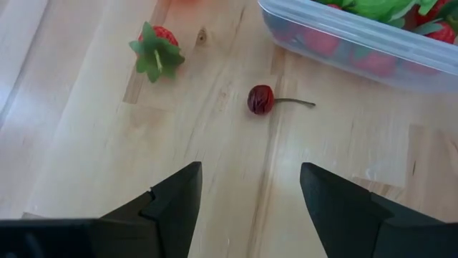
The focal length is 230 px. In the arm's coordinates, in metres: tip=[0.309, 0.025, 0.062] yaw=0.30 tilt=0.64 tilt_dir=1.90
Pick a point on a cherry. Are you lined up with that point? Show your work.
Cherry: pixel (261, 99)
Where the gripper would land, going straight down: (247, 181)
Error right in the image ≈ 0.011 m
Error up in the image ≈ 0.055 m
Image right, in the arm's axes = (cos(yaw), sin(yaw)) = (cos(0.30), sin(0.30)) = (0.955, 0.296)
Image up, in the arm's axes = (-sin(yaw), cos(yaw)) = (-0.296, 0.955)
Move = error right · image right + error up · image up = 0.011 · (0.955, 0.296) + 0.055 · (-0.296, 0.955) = (-0.006, 0.056) m
New position = tip + move = (0.309, 0.025) + (-0.006, 0.056) = (0.303, 0.081) m
Length of the move = √((-0.006)² + 0.056²) = 0.056 m
Lined up (within 0.02 m)? 0.056 ≥ 0.02, so no
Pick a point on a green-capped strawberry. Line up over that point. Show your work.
Green-capped strawberry: pixel (158, 53)
Where the gripper would land, going straight down: (247, 181)
Error right in the image ≈ -0.061 m
Error up in the image ≈ 0.086 m
Image right, in the arm's axes = (cos(yaw), sin(yaw)) = (cos(0.30), sin(0.30)) = (0.955, 0.296)
Image up, in the arm's axes = (-sin(yaw), cos(yaw)) = (-0.296, 0.955)
Move = error right · image right + error up · image up = -0.061 · (0.955, 0.296) + 0.086 · (-0.296, 0.955) = (-0.084, 0.064) m
New position = tip + move = (0.309, 0.025) + (-0.084, 0.064) = (0.225, 0.089) m
Length of the move = √((-0.084)² + 0.064²) = 0.106 m
Lined up to begin with (within 0.02 m)? 0.106 ≥ 0.02, so no
